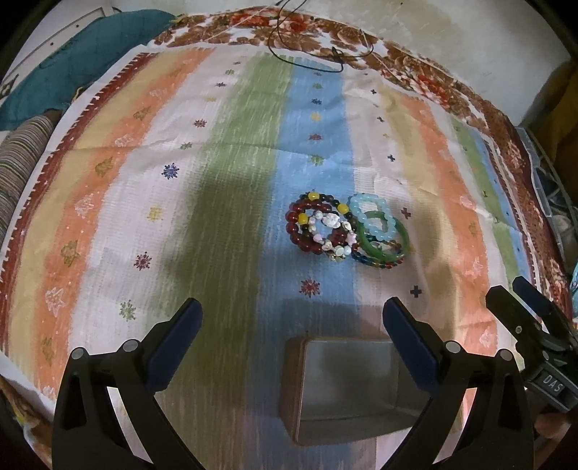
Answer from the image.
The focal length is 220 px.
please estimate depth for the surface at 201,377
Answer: 16.7 cm
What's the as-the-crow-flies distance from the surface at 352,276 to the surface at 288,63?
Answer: 50.8 cm
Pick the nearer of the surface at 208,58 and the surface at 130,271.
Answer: the surface at 130,271
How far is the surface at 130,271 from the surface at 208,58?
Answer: 50.6 cm
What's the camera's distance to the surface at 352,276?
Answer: 24.7 cm
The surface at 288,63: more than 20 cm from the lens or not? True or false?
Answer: true
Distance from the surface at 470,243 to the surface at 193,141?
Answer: 49.4 cm
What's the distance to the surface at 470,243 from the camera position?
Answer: 31.2 cm
